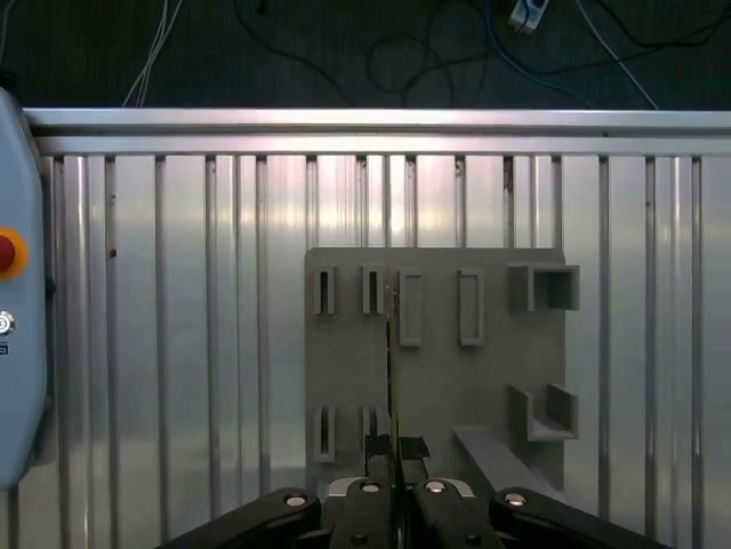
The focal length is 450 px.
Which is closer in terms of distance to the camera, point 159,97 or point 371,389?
point 371,389

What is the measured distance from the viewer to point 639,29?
121.5 cm

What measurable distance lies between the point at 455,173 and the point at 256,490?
301mm

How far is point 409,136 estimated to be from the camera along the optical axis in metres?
0.362

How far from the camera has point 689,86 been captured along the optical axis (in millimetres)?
1225

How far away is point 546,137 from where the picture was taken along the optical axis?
0.365 m

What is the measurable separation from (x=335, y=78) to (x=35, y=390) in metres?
1.067

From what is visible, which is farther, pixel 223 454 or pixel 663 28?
pixel 663 28

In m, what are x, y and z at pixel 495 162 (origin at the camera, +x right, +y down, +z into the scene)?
(0.106, -0.095, 0.364)

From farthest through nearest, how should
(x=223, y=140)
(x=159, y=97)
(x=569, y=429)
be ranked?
(x=159, y=97) → (x=223, y=140) → (x=569, y=429)

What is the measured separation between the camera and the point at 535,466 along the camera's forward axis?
35.9cm

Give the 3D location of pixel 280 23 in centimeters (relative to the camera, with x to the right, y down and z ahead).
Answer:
(-21.7, -67.3, 117.3)

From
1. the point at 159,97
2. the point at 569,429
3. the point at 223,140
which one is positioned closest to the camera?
the point at 569,429

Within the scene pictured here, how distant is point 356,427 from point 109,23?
52.04 inches

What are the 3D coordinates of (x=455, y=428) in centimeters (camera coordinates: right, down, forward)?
(7.2, 11.6, 35.5)

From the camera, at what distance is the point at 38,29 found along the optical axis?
117.7cm

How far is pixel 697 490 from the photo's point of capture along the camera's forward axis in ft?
1.230

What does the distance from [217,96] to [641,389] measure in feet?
3.823

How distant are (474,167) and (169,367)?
0.954ft

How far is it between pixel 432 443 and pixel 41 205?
34.3 cm

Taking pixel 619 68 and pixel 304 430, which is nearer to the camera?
pixel 304 430

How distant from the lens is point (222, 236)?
1.176ft

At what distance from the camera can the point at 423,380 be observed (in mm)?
355
